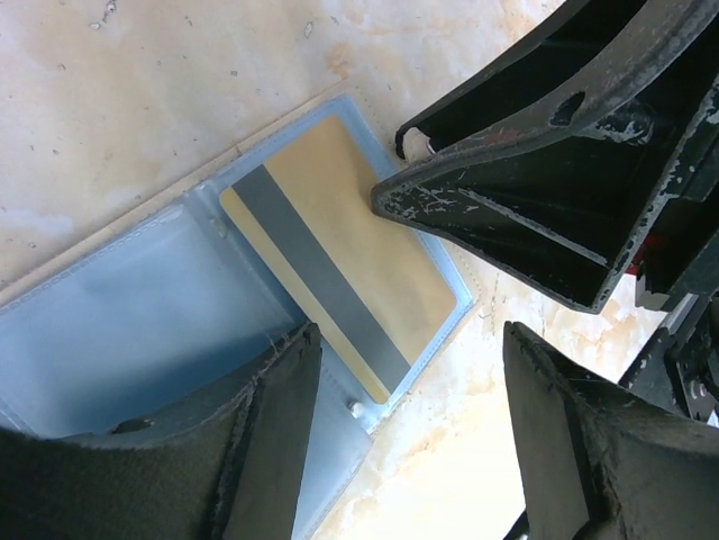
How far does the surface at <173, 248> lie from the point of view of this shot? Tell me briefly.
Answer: 14 cm from the camera.
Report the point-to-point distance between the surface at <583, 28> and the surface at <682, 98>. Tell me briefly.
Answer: It comes to 5 cm.
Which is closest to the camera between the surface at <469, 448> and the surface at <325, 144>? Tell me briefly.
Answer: The surface at <325, 144> is in front.
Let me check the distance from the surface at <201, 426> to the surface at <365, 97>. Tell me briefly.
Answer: Looks like 14 cm.
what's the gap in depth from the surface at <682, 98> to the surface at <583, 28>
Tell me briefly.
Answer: 3 cm behind.
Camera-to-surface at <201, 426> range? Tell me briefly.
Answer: Roughly 7 cm from the viewpoint.
